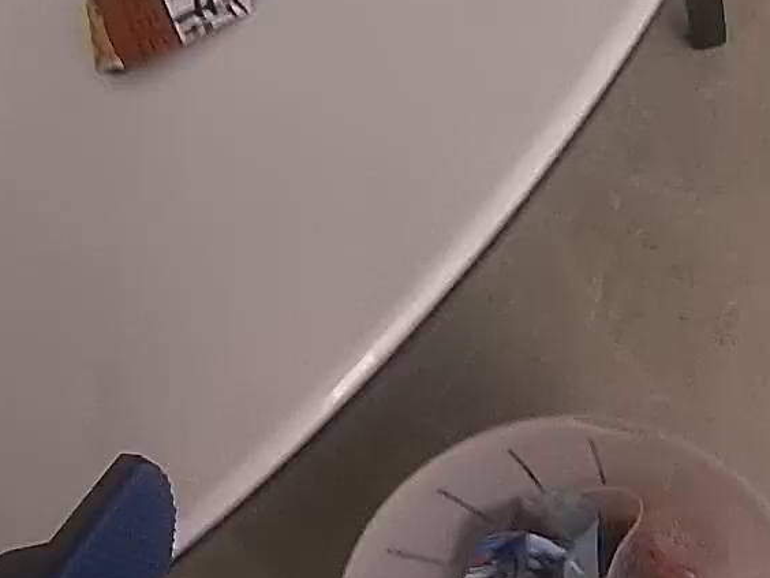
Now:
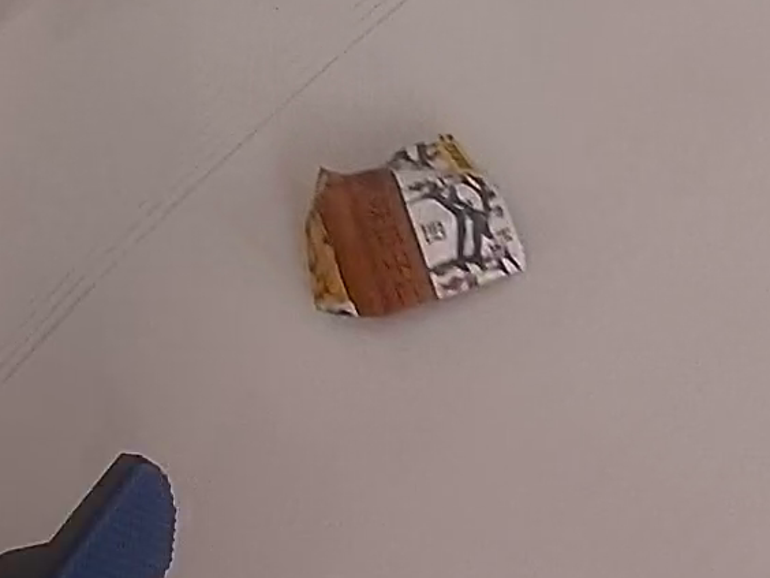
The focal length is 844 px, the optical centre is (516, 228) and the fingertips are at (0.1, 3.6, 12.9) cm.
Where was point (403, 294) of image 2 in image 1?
[155, 43]
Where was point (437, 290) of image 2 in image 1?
[181, 36]
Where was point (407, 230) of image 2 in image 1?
out of view
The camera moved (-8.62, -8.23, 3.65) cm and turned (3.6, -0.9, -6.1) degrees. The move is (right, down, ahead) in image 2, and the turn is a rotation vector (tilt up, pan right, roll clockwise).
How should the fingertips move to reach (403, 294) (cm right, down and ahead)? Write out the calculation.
Same point in image 1: (155, 43)
Lens distortion: too large to triangulate
Estimated depth ≈ 25.1 cm
Right of the camera = (x - centre x) * depth / focal length = (403 - 516) * 25.1 / 844 = -3.4 cm
Down from the camera = (y - centre y) * depth / focal length = (294 - 228) * 25.1 / 844 = 2.0 cm
From the fingertips = (right, down, depth) - fingertips = (-3.4, 2.0, 25.1) - (0.1, 3.6, 12.9) = (-3.5, -1.6, 12.2) cm
Between the fingers? no
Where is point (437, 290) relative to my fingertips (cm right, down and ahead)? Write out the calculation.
Same point in image 1: (181, 36)
Lens distortion: too large to triangulate
Estimated depth ≈ 25.2 cm
Right of the camera = (x - centre x) * depth / focal length = (437 - 516) * 25.2 / 844 = -2.4 cm
Down from the camera = (y - centre y) * depth / focal length = (290 - 228) * 25.2 / 844 = 1.9 cm
From the fingertips = (right, down, depth) - fingertips = (-2.4, 1.9, 25.2) - (0.1, 3.6, 12.9) = (-2.5, -1.7, 12.3) cm
Between the fingers? no
